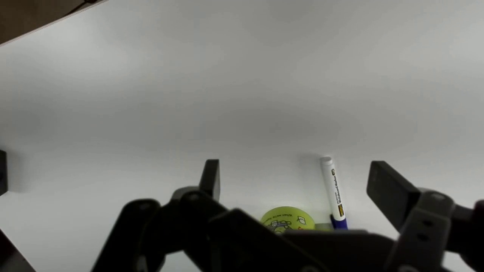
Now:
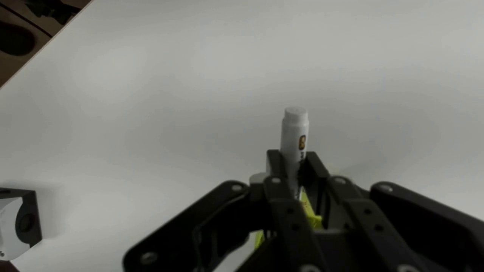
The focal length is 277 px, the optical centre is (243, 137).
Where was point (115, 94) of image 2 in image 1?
[97, 99]
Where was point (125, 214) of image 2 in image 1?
[86, 193]
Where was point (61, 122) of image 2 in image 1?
[39, 104]
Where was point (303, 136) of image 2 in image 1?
moved
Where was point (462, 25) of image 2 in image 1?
[410, 148]
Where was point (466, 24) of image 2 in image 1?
[413, 148]
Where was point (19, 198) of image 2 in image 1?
out of view
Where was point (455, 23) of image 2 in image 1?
[405, 144]
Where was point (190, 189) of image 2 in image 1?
[148, 193]
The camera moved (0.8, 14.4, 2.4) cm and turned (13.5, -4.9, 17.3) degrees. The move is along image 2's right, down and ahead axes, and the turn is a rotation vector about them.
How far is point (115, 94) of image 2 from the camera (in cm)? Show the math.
Same point in image 1: (97, 99)
Lens distortion: small
Corrected for the turn = (97, 99) rotated by (-13.5, 4.9, -17.3) degrees = (129, 204)
Parallax in y = 204 − 94 = 110 px
Pixels from centre = 204 − 137 = 67 px
Depth = (focal length × move down − pixels from centre × move ahead) / parallax = (277 × 14.4 − 67 × 2.4) / 110 = (3988.8 − 160.8) / 110 = 3828 / 110 = 34.8 cm
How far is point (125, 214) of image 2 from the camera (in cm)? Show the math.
Same point in image 1: (86, 193)
Lens distortion: small
Corrected for the turn = (86, 193) rotated by (-13.5, 4.9, -17.3) degrees = (137, 306)
Parallax in y = 306 − 214 = 92 px
Pixels from centre = 306 − 137 = 169 px
Depth = (focal length × move down − pixels from centre × move ahead) / parallax = (277 × 14.4 − 169 × 2.4) / 92 = (3988.8 − 405.6) / 92 = 3583.2 / 92 = 38.9 cm
